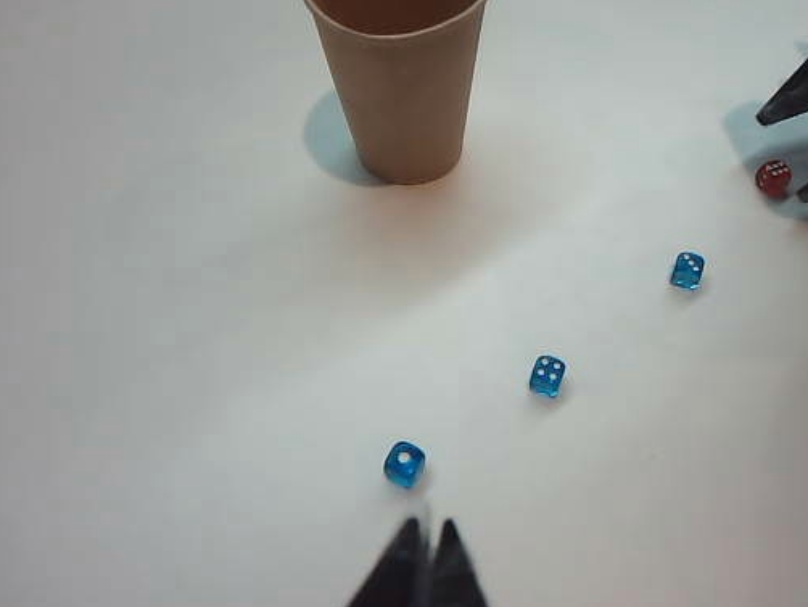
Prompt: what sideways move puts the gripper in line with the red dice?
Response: 5 in right

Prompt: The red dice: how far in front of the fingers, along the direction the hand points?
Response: 10 in

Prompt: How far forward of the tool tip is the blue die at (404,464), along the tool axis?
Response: 5 in

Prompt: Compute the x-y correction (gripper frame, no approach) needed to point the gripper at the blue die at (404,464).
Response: 1 in left and 4 in down

